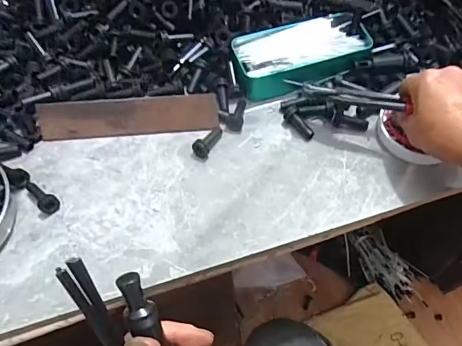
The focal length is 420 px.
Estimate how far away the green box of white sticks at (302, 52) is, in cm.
47.4
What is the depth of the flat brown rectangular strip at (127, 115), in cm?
43.5
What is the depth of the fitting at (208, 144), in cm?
43.0
